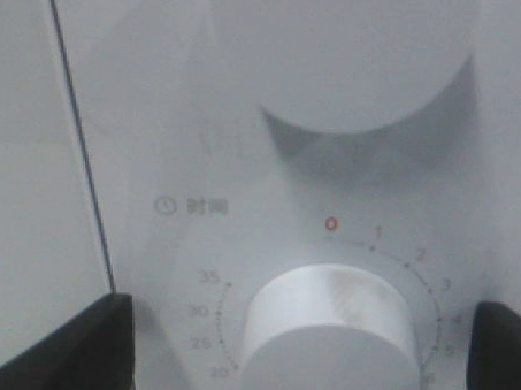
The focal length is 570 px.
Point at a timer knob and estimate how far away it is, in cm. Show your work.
Position in the image: (323, 348)
Opposite edges: (242, 352), (416, 352)
Size in the image = 416 − 242 = 174 px
Physical size ≈ 3.4 cm
Depth = focal length × physical size / size in the image = 570 × 3.4 / 174 = 11.1 cm
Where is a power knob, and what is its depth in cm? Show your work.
Position in the image: (343, 25)
Opposite edges: (215, 33), (472, 33)
Size in the image = 472 − 215 = 257 px
Physical size ≈ 3.5 cm
Depth = focal length × physical size / size in the image = 570 × 3.5 / 257 = 7.8 cm
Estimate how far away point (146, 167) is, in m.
0.108
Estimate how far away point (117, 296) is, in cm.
11.7
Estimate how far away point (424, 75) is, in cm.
8.1
